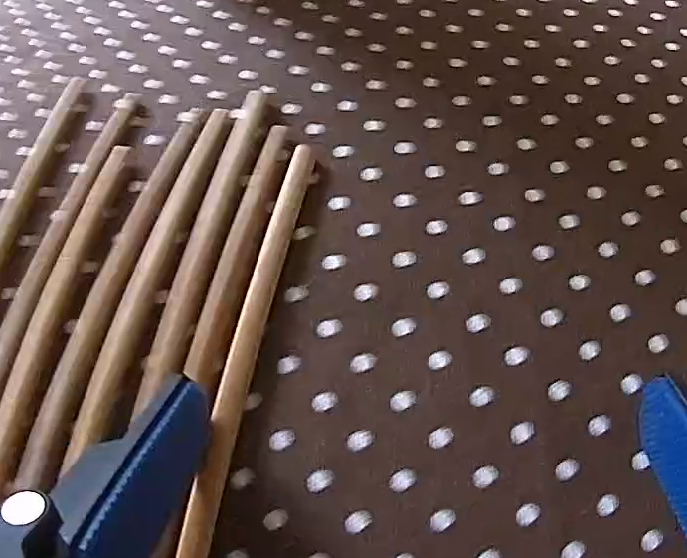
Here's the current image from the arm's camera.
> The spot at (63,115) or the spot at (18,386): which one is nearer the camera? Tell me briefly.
I'd say the spot at (18,386).
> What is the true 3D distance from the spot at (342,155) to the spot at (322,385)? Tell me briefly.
6.5 cm or so.
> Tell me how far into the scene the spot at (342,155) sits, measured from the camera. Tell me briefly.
It's about 16.3 cm away.
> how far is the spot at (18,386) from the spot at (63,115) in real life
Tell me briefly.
That's roughly 9.6 cm.
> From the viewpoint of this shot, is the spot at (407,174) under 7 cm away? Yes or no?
No
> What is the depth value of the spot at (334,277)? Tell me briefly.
The depth is 14.4 cm.
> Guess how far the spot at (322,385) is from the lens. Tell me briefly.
13.2 cm, roughly.
